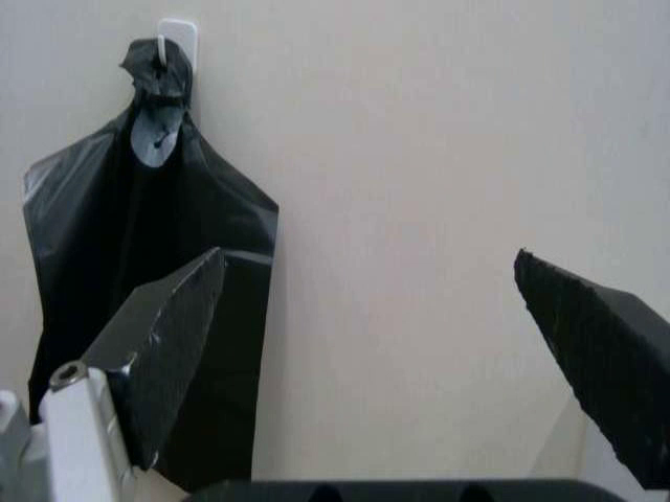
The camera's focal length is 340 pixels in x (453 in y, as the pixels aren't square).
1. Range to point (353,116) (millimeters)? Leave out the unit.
415
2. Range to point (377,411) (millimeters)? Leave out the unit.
439
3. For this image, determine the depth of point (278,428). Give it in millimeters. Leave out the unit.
450
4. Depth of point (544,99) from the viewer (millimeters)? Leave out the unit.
398
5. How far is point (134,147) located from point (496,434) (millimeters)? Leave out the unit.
508
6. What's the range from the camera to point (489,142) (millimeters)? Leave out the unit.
406
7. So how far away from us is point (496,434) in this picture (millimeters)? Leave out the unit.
431
